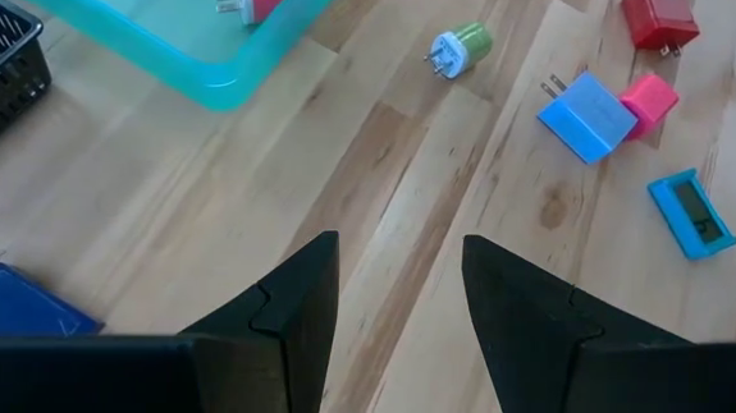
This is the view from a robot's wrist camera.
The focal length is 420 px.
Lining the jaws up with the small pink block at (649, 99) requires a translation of twenty-one centimetres to the right and one centimetre up.
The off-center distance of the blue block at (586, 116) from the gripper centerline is fifteen centimetres to the right.
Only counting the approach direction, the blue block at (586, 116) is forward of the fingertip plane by twenty-one centimetres.
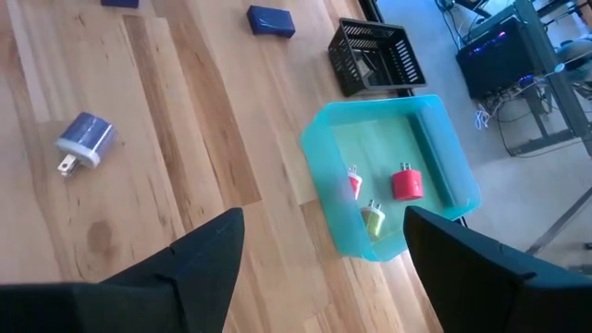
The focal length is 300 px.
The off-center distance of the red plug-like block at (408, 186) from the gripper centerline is fourteen centimetres to the right.
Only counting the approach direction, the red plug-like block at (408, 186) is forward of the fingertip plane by twenty-nine centimetres.
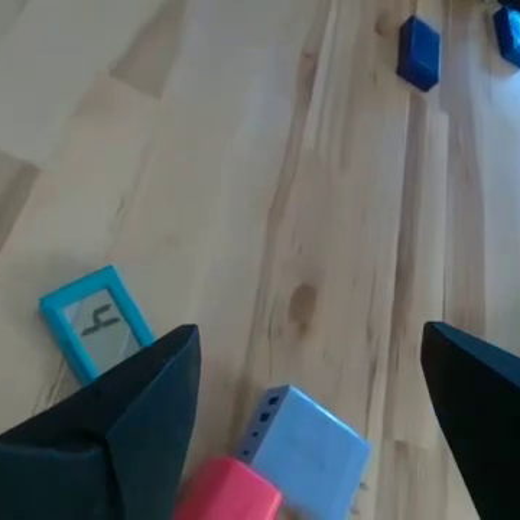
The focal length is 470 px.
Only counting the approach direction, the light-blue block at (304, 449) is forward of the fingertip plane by eight centimetres.
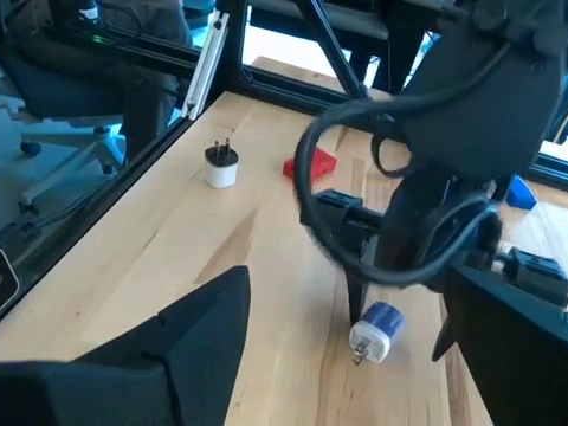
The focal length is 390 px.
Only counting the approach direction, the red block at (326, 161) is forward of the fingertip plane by thirty-six centimetres.
